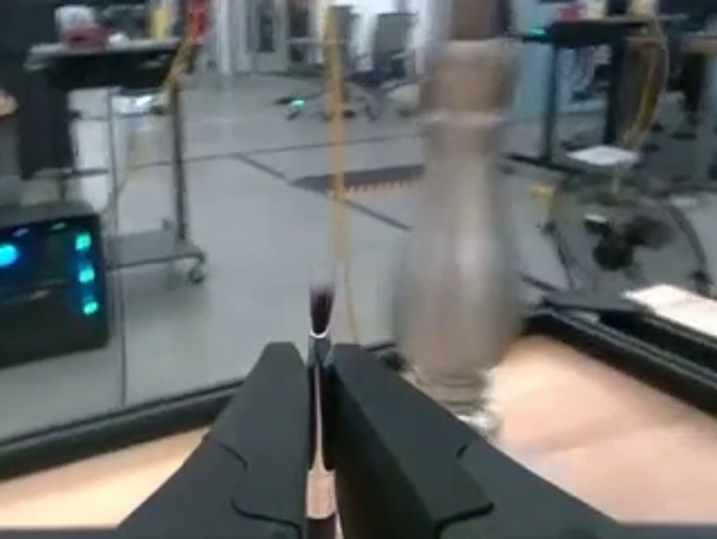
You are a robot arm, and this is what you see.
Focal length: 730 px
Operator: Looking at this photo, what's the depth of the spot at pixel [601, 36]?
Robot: 462.0 cm
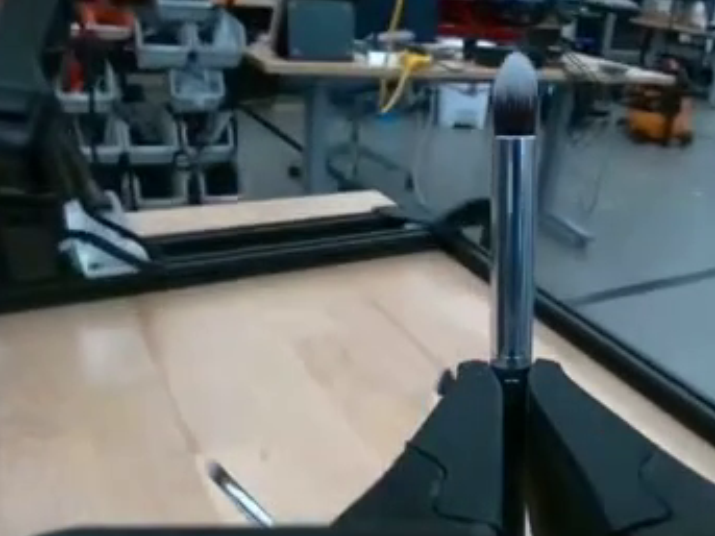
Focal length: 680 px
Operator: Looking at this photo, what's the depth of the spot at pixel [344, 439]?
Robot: 41.7 cm
